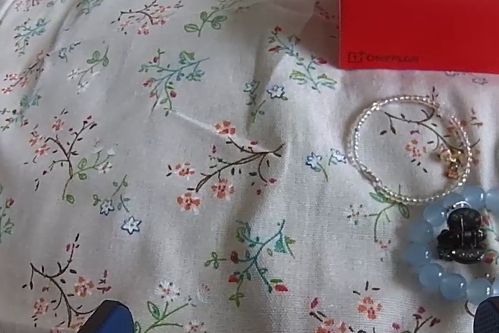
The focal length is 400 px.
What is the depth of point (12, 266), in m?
0.180
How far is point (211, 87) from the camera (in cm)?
22.4
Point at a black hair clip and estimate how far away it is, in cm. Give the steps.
Location: (459, 241)
Opposite edges: (462, 205), (462, 263)
Span in pixels = 263 - 205 = 58 px
Actual span ≈ 2.6 cm
Depth = focal length · actual span / span in pixels = 400 · 2.6 / 58 = 17.9 cm
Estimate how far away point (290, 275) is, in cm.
17.1
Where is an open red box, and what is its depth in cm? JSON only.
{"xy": [468, 36], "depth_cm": 20.2}
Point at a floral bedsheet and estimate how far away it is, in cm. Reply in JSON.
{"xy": [141, 139], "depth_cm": 21.1}
